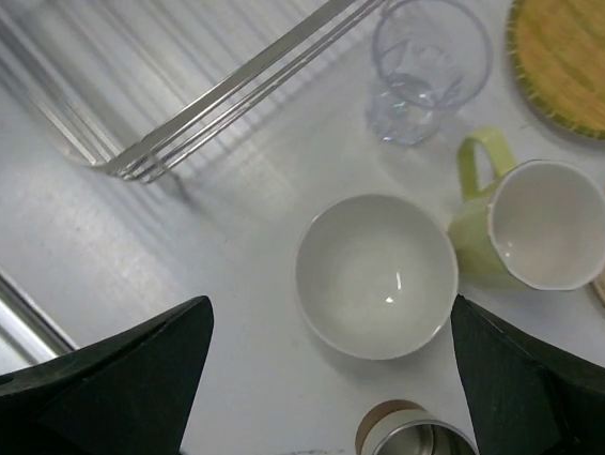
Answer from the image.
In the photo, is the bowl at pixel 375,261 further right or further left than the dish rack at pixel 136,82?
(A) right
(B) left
A
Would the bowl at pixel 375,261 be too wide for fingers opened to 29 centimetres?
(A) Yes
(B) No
B
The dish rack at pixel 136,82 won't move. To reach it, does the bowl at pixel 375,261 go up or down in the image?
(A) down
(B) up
B
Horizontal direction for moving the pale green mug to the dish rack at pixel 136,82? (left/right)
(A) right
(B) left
B
